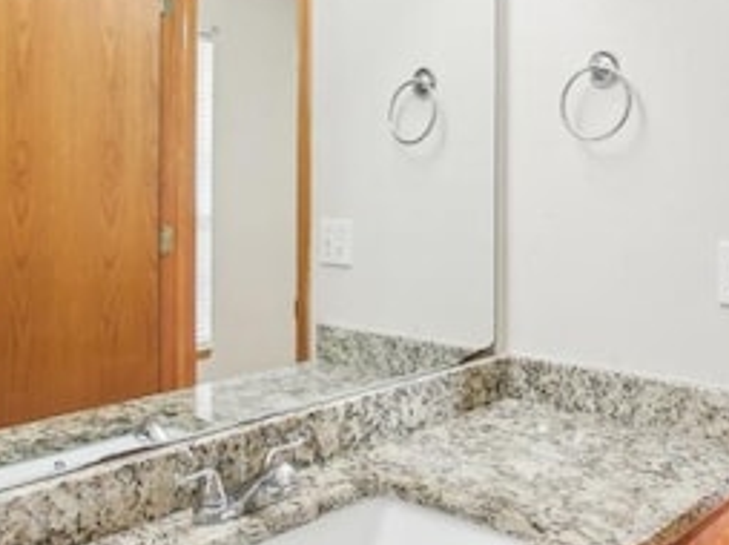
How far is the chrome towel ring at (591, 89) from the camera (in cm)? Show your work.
Opposite edges: (597, 50), (597, 145)
Real size ~ 18.7 cm
Apparent size = 145 - 50 = 95 px
Focal length ~ 850 px
Depth = focal length * real size / apparent size = 850 * 18.7 / 95 = 167.3 cm
